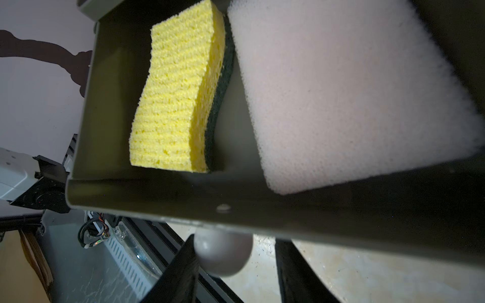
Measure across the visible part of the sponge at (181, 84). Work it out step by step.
True size ≈ 6.2 cm
Edges: (147, 77), (225, 93)
Size in the image = √((225 − 147)² + (93 − 77)²) = 80 px
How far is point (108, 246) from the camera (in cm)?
39.1
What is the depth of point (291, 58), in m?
0.09
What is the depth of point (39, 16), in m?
0.47
